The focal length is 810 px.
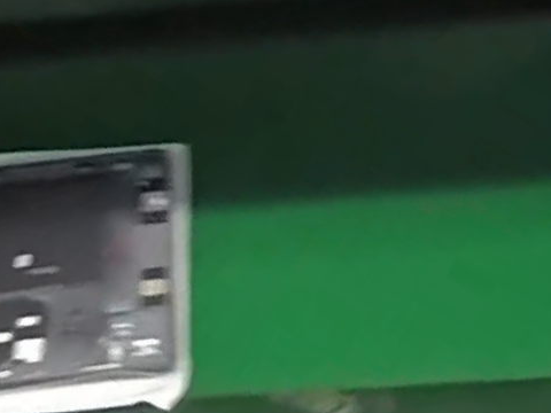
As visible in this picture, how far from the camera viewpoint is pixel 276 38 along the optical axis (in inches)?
27.10

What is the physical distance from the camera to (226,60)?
0.693 meters

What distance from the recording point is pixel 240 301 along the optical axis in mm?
558

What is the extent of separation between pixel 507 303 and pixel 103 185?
0.872ft

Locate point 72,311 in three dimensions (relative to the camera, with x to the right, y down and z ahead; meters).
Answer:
(-0.113, 0.058, 0.446)

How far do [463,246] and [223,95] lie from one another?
262mm

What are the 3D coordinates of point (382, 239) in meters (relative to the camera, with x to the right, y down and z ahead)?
(0.070, 0.021, 0.553)

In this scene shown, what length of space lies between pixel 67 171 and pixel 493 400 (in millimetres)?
292

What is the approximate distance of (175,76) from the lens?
0.694 meters

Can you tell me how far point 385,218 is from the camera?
21.80 inches

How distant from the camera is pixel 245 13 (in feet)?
2.225

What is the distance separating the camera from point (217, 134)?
0.712m

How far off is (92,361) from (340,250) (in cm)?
19.9

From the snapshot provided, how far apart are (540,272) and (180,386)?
0.799 feet

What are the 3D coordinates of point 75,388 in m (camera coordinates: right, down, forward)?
(-0.102, 0.092, 0.412)

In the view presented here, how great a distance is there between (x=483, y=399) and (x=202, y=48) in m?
0.398

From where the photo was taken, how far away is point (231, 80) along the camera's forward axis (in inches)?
27.55

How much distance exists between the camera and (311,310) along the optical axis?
1.828 feet
